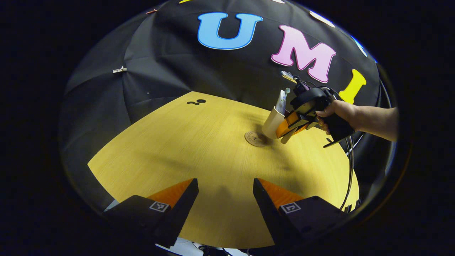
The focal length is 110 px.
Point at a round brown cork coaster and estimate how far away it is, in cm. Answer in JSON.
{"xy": [255, 139], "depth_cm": 40.5}
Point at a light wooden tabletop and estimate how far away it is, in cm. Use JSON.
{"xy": [199, 152], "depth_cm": 30.8}
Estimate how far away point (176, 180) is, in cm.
22.1
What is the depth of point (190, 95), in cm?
64.6
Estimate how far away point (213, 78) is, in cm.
57.5
